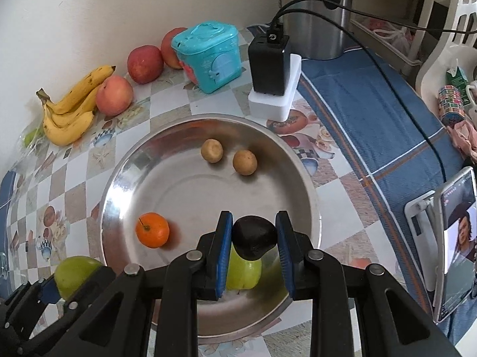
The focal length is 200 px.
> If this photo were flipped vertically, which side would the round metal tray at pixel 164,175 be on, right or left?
left
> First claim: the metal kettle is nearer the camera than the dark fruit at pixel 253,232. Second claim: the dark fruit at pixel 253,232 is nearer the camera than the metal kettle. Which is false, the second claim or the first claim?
the first claim
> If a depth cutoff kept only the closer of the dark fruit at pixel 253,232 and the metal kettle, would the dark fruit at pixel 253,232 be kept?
yes
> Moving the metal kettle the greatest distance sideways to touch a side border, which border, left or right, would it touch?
left
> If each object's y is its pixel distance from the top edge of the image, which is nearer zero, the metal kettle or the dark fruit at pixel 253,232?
the metal kettle
